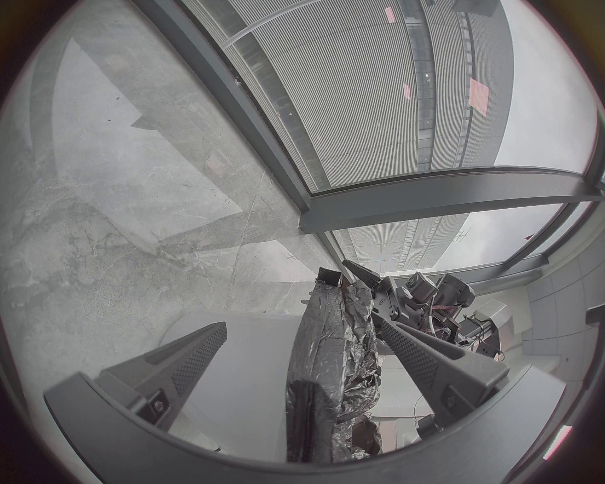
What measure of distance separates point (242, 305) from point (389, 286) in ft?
1.004

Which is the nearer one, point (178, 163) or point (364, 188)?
point (178, 163)

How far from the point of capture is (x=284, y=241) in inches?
21.59

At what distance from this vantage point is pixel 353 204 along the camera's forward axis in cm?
59.9

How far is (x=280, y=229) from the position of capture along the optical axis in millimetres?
529

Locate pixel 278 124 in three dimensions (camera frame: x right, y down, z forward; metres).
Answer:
(-0.078, -0.388, 0.462)

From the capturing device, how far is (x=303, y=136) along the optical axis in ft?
1.659

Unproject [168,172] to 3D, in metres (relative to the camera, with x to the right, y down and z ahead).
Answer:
(-0.225, -0.118, 0.213)

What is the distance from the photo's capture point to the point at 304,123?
0.460 metres

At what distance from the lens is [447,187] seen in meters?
0.461

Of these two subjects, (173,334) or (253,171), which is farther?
(253,171)

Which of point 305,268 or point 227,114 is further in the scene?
point 305,268

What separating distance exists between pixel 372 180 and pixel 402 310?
1.876 ft

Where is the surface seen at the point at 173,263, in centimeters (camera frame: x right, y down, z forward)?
(-20.7, 3.4, 22.0)

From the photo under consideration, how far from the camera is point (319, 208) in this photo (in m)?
0.661

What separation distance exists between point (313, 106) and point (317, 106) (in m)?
0.013

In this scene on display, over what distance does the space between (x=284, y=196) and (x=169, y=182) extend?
1.313 feet

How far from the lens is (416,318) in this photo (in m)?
0.191

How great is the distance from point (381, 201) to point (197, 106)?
61.6 centimetres

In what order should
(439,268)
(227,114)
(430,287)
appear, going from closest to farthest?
1. (430,287)
2. (227,114)
3. (439,268)

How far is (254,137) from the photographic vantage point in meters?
0.405

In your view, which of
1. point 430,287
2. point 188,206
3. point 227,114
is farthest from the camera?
point 227,114

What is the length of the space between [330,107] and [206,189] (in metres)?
0.424
